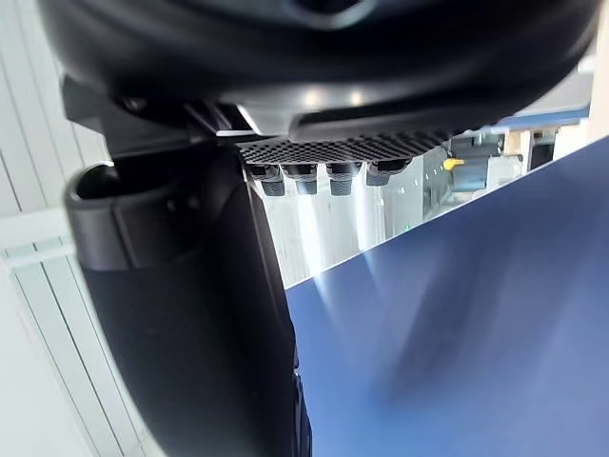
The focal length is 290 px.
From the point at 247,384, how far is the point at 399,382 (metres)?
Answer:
about 0.156 m
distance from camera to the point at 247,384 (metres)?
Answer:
about 0.063 m
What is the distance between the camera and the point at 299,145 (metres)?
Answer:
about 0.076 m
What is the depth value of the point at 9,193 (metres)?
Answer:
about 1.149 m
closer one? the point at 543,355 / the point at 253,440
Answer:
the point at 253,440
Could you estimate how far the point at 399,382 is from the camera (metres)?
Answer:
about 0.187 m
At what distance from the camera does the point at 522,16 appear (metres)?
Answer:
about 0.043 m
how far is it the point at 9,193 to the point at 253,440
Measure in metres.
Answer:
about 1.641 m
